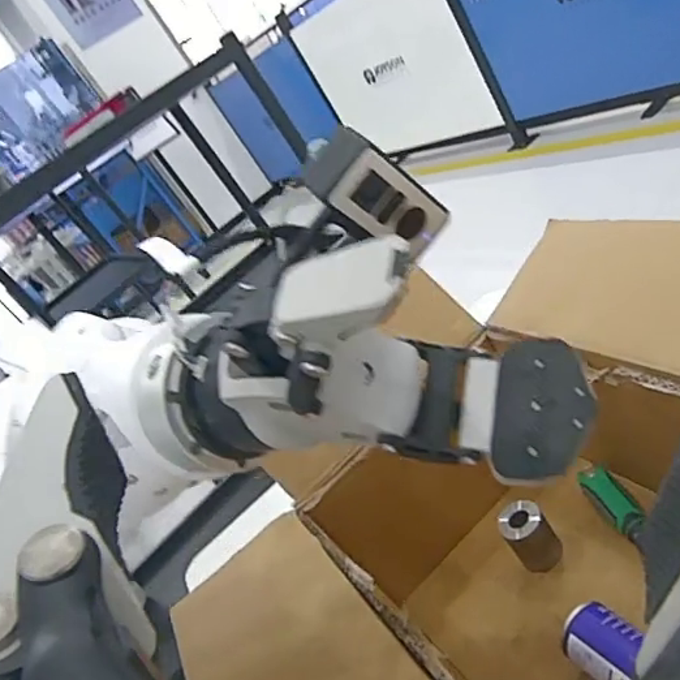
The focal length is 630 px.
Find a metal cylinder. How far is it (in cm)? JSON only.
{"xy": [530, 537], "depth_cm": 50.0}
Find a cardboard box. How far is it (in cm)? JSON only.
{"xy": [653, 302], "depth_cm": 44.1}
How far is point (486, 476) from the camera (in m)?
0.60
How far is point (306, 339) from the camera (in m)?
0.19
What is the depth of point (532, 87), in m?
3.12
